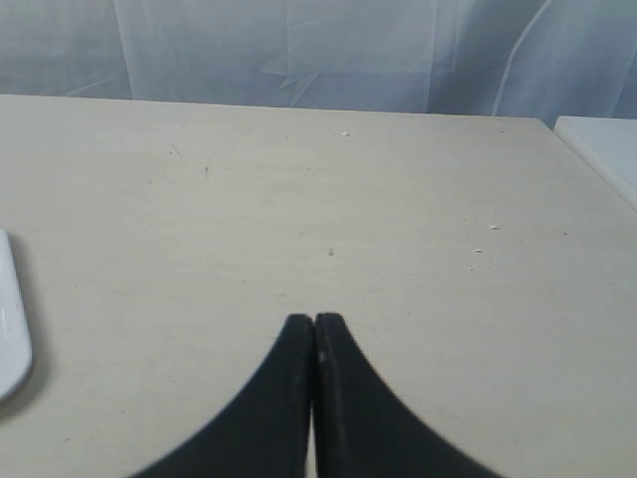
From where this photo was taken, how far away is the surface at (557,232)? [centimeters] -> 45.2
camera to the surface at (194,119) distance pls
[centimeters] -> 61.8
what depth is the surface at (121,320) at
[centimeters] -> 34.1
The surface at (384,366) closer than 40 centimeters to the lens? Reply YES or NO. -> YES
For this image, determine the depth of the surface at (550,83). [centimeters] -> 73.2
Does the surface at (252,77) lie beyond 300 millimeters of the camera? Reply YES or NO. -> YES
